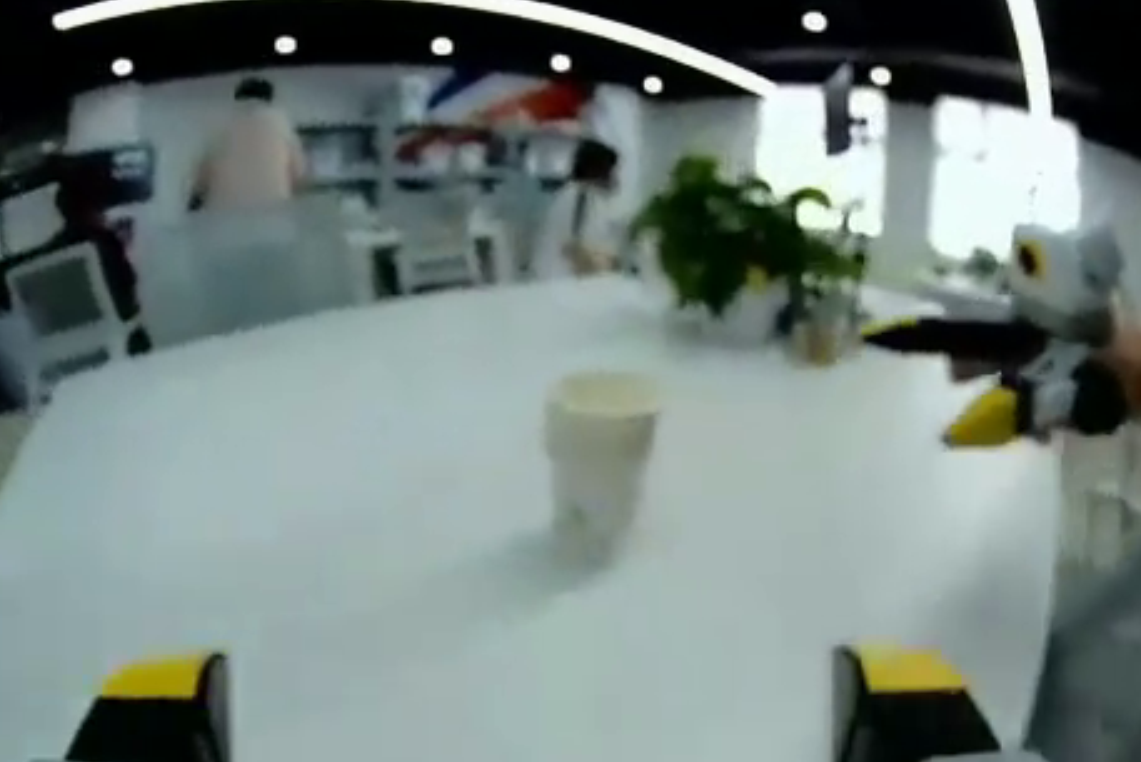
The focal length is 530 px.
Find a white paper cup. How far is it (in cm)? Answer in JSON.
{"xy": [597, 413], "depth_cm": 29.5}
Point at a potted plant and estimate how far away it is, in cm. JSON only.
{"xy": [737, 253], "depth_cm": 70.8}
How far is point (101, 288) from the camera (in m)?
1.342
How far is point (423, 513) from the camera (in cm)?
39.4
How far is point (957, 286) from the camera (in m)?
2.407
